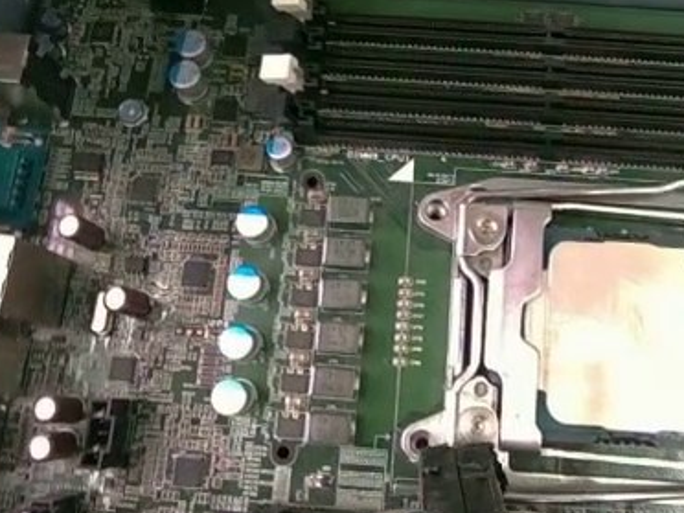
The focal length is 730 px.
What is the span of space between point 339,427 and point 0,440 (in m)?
0.080

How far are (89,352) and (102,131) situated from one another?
5.7 centimetres

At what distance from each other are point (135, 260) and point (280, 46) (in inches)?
2.52

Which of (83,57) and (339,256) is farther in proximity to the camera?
(83,57)

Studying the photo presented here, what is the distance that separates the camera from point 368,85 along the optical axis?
18.8 cm

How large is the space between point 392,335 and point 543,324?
0.118 ft

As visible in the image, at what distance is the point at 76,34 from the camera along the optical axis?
0.665 ft

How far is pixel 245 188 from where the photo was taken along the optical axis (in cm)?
19.0

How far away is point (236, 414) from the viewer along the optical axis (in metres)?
0.174

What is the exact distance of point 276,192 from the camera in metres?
0.189

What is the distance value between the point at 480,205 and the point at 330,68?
53 mm

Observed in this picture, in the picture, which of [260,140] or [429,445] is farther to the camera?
[260,140]

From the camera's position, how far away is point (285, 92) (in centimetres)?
18.2

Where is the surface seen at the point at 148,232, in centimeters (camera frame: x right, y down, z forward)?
(-4.9, -0.6, 19.0)

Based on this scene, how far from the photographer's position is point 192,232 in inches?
7.42

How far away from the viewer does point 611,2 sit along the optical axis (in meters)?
0.192

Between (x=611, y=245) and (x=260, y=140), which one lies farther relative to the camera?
(x=260, y=140)

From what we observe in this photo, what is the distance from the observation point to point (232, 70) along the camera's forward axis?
0.197 m

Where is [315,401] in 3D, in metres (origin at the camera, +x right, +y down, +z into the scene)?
(-0.006, 0.034, 0.175)

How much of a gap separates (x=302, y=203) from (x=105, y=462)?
0.074m

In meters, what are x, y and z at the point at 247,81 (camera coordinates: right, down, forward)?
(-0.025, -0.047, 0.195)
